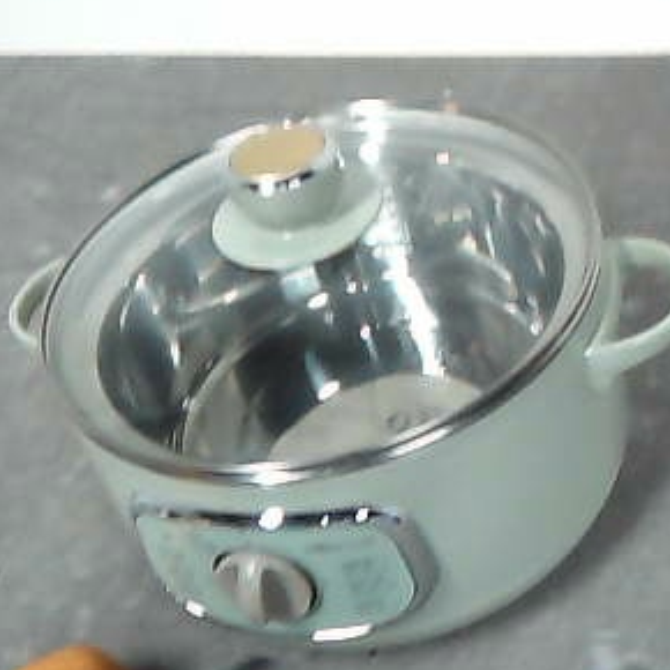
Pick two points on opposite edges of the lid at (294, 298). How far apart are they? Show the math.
True span ≈ 23.6 cm
Opposite edges: (47, 356), (597, 229)
Apparent span = √((597 - 47)² + (356 - 229)²) = 564 px
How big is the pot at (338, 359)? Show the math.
True span ≈ 21.9 cm
Opposite edges: (123, 512), (598, 232)
Apparent span = √((598 - 123)² + (512 - 232)²) = 551 px
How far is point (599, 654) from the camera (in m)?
0.449
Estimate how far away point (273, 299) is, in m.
0.535
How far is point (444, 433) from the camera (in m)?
0.364
